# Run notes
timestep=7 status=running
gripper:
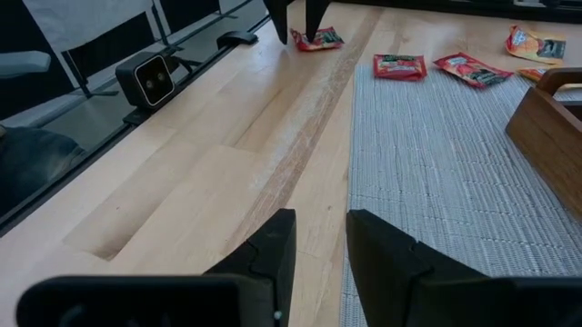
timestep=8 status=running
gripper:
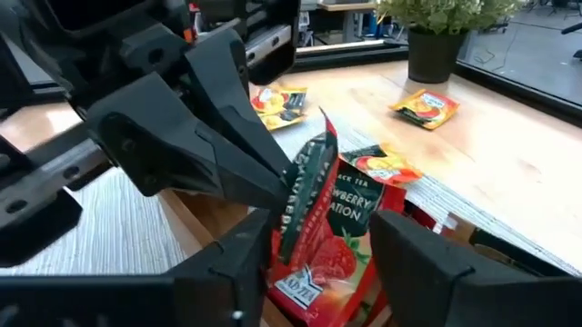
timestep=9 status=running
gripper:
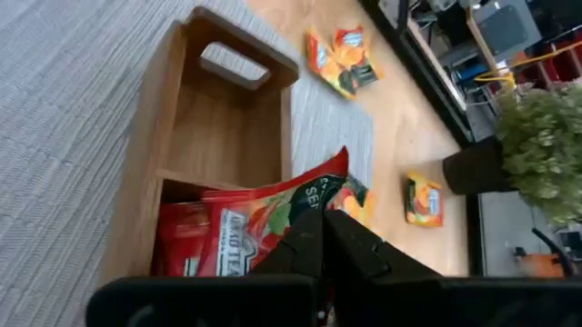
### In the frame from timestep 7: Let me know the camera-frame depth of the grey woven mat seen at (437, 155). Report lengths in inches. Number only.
10.6

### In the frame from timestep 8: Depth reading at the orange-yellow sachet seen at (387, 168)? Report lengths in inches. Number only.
11.0

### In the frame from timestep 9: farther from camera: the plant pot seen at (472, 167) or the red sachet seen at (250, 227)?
plant pot

